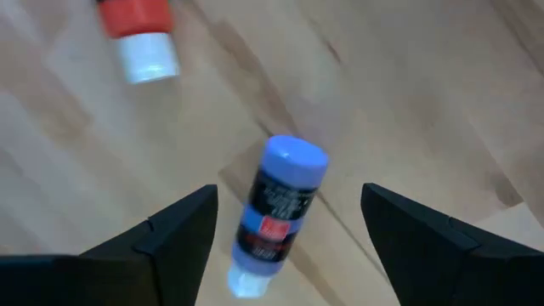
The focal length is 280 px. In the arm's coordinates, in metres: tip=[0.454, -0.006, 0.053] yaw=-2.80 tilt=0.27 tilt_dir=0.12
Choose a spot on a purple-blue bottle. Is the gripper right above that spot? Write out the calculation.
Purple-blue bottle: pixel (280, 208)
Going straight down, the gripper lands at: (306, 174)
Offset right in the image ~ -0.011 m
Offset up in the image ~ -0.019 m
Image right, in the arm's axes = (cos(yaw), sin(yaw)) = (cos(-2.80), sin(-2.80)) = (-0.942, -0.335)
Image up, in the arm's axes = (-sin(yaw), cos(yaw)) = (0.335, -0.942)
Move = offset right * image right + offset up * image up = -0.011 * (-0.942, -0.335) + (-0.019) * (0.335, -0.942) = (0.004, 0.022) m
Target = tip + move = (0.454, -0.006) + (0.004, 0.022) = (0.458, 0.016) m
Distance to move = sqrt(0.004**2 + 0.022**2) = 0.022 m
Lined up (within 0.02 m)? 0.022 >= 0.02, so no
